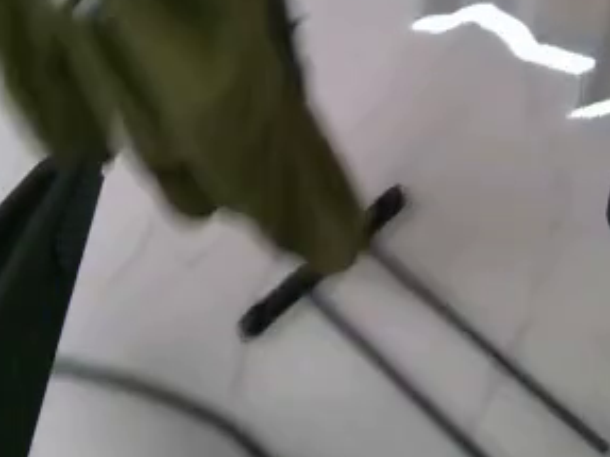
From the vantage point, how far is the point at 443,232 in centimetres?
129.1

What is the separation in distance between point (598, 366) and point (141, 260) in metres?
0.844

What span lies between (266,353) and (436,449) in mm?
325

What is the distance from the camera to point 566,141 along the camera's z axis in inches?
53.00

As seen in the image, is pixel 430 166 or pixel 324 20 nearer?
pixel 430 166

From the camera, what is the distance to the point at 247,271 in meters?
1.310

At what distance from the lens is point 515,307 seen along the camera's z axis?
1.201 metres

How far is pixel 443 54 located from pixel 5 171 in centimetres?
100.1

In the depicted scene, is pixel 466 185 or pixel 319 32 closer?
pixel 466 185

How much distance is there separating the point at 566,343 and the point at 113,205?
90.4 centimetres

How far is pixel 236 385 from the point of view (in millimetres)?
1202

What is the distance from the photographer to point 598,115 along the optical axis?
1.359 m

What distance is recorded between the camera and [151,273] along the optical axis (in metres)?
1.338

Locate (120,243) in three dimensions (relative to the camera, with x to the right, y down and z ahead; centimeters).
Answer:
(-36.7, 2.8, 138.2)

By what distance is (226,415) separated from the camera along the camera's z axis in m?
1.180

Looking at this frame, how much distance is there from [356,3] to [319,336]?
2.762 feet

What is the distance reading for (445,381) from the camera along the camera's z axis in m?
1.156

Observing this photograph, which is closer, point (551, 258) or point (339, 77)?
point (551, 258)

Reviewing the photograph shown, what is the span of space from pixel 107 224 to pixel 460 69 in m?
0.816

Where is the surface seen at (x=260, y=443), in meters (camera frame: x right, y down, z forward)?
(-0.071, 0.349, 1.150)

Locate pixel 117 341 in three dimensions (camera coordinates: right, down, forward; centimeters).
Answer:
(-34.0, 20.4, 127.6)
